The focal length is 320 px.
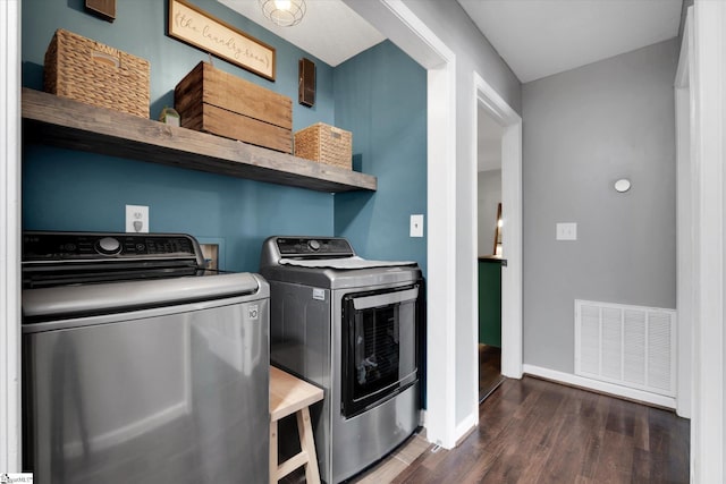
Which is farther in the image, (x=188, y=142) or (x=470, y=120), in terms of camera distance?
(x=470, y=120)

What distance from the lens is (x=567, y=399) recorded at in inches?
90.9

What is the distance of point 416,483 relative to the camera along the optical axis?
58.1 inches

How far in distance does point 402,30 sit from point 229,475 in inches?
74.6

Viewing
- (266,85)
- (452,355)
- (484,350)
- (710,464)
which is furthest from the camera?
(484,350)

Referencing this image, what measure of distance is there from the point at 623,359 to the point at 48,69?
11.6ft

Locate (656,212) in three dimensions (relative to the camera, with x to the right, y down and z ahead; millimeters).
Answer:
(2041, -205, 2240)

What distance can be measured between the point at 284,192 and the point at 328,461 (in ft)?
4.99

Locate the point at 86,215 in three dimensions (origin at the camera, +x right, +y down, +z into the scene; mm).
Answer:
(-1171, -111, 1364)

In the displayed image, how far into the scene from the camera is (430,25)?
5.31 ft

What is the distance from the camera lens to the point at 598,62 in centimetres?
246

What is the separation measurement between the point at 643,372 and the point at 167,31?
361 cm

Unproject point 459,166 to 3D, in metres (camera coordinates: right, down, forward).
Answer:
(0.56, -0.44, 1.87)

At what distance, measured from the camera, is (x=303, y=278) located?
1.54 metres

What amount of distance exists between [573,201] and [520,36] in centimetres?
128

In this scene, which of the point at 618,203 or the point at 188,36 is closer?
the point at 188,36

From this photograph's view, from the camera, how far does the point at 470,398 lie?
1.94 m

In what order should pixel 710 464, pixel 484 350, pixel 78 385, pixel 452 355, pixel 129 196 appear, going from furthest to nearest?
pixel 484 350
pixel 452 355
pixel 129 196
pixel 710 464
pixel 78 385

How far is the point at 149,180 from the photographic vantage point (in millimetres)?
1541

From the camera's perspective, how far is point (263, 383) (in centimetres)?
114

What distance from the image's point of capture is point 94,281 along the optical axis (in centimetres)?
98

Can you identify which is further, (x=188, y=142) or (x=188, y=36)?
(x=188, y=36)

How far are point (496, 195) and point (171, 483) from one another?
21.7 feet
